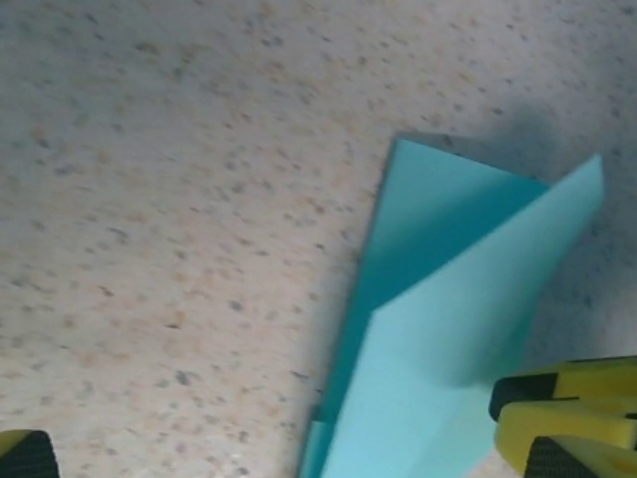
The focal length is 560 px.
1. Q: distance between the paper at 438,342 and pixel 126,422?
Close to 10.0 cm.
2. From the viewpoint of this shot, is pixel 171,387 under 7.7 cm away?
No
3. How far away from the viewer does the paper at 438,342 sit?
18.5 cm, roughly.
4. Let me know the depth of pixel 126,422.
Close to 15.3 cm.
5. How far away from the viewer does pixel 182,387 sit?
Maybe 16.1 cm.
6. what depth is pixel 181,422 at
It's about 16.1 cm away.
